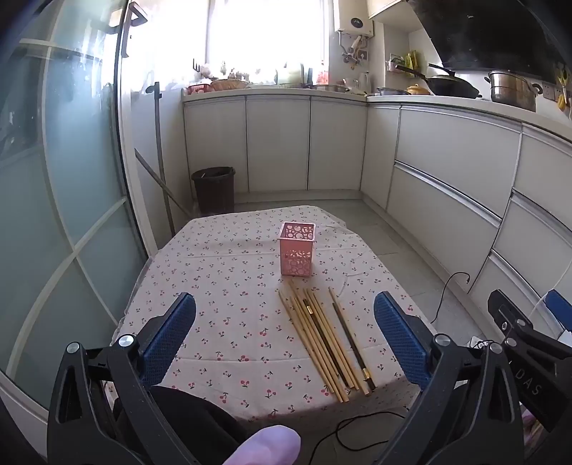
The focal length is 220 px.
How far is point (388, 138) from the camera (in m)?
1.087
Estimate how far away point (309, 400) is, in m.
0.253
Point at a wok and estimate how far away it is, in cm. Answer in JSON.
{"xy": [442, 84], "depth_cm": 72.6}
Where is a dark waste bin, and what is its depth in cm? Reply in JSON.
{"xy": [213, 183], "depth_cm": 111.2}
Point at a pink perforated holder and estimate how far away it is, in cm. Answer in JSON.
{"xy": [296, 239], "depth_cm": 44.5}
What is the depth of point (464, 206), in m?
0.632
